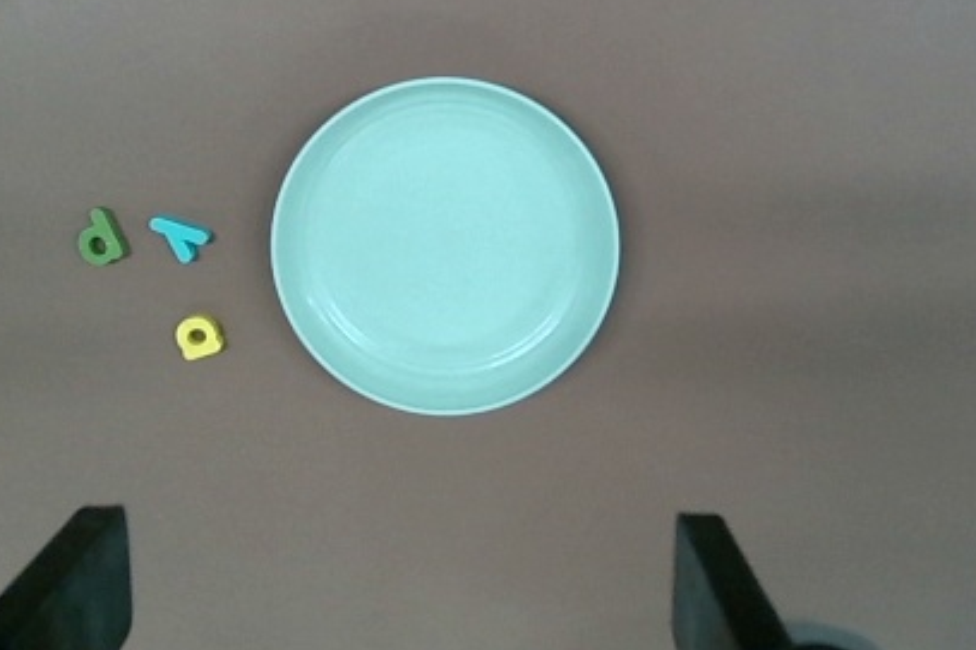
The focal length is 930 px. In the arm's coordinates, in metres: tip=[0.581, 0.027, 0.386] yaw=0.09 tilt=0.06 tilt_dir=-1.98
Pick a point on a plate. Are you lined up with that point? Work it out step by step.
Plate: pixel (447, 226)
Going straight down, the gripper lands at: (464, 187)
Error right in the image ~ -0.011 m
Error up in the image ~ -0.023 m
Image right, in the arm's axes = (cos(yaw), sin(yaw)) = (cos(0.09), sin(0.09)) = (0.996, 0.090)
Image up, in the arm's axes = (-sin(yaw), cos(yaw)) = (-0.090, 0.996)
Move = error right * image right + error up * image up = -0.011 * (0.996, 0.090) + (-0.023) * (-0.090, 0.996) = (-0.009, -0.024) m
New position = tip + move = (0.581, 0.027) + (-0.009, -0.024) = (0.572, 0.003) m
Distance to move = sqrt((-0.009)**2 + (-0.024)**2) = 0.026 m
Lined up (within 0.02 m)? 0.026 >= 0.02, so no
